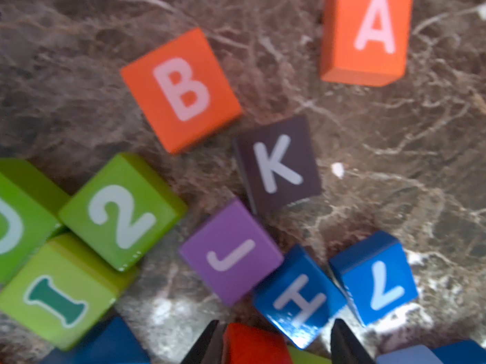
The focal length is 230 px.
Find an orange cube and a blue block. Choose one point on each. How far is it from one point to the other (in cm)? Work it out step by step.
Orange cube: at (176, 81), depth: about 7.8 cm
Blue block: at (298, 297), depth: about 9.6 cm
Difference across the image: about 8.6 cm
Depth difference = 9.6 - 7.8 = 1.8 cm
Distance = sqrt(difference across the image^2 + depth difference^2) = sqrt(8.6^2 + 1.8^2) = 8.8 cm
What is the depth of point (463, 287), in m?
0.127
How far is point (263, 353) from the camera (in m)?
0.095
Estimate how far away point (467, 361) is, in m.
0.120
